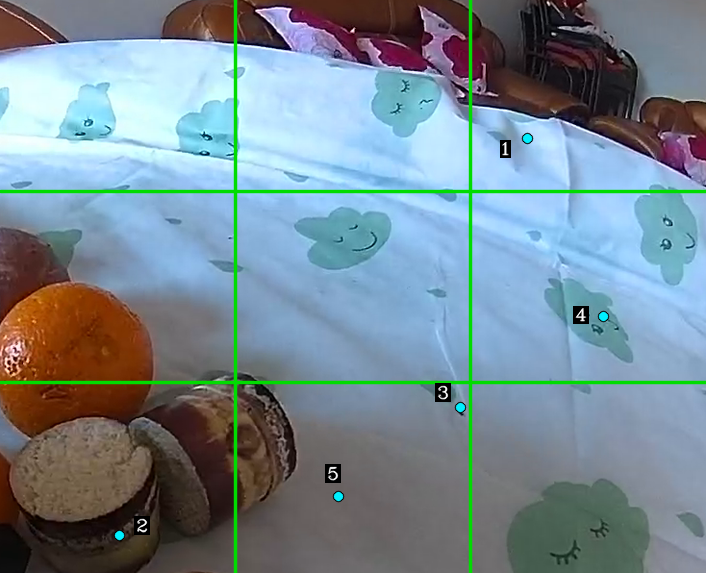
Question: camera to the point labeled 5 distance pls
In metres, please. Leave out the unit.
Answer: 0.156

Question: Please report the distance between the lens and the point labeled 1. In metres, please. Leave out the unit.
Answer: 0.358

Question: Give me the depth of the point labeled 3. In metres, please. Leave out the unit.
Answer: 0.199

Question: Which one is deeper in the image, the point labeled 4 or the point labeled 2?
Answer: point labeled 4

